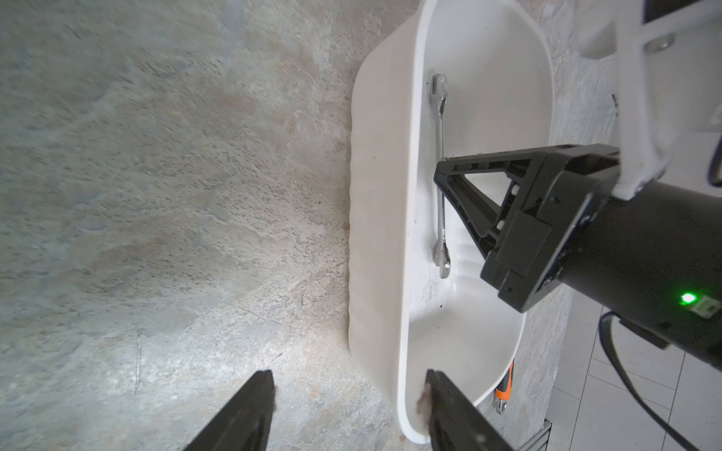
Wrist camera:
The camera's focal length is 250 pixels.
How far does the larger wrench at [442, 260] sit from the gripper fingertips?
roughly 15.4 centimeters
